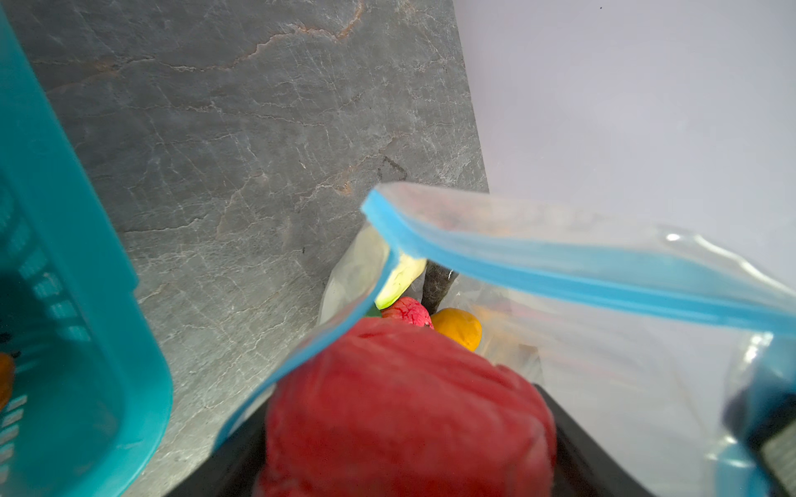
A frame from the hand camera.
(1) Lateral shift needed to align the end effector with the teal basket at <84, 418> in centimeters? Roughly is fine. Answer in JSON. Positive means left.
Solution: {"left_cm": 13}
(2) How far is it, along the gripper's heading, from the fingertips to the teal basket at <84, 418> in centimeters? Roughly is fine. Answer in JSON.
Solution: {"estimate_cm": 1}
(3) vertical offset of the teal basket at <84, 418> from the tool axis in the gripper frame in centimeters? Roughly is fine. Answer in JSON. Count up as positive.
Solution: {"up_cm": -2}
